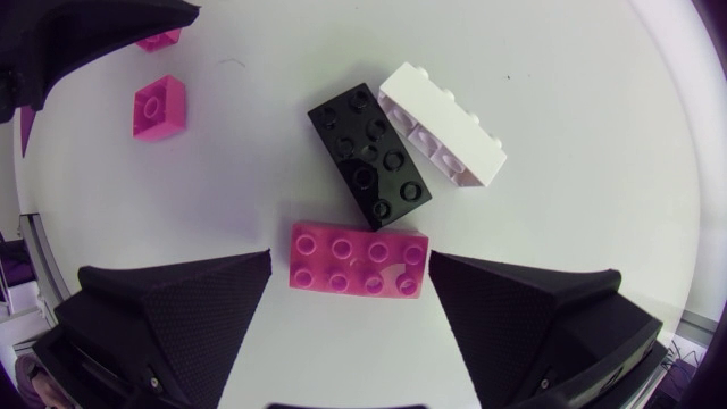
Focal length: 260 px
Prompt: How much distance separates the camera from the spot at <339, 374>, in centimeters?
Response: Approx. 13.4 centimeters.

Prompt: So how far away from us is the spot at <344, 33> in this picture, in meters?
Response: Approx. 0.133 meters.

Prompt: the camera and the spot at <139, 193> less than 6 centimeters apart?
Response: No.

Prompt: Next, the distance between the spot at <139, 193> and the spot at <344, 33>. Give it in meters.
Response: Approx. 0.172 meters.

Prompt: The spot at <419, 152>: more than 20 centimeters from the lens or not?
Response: No.

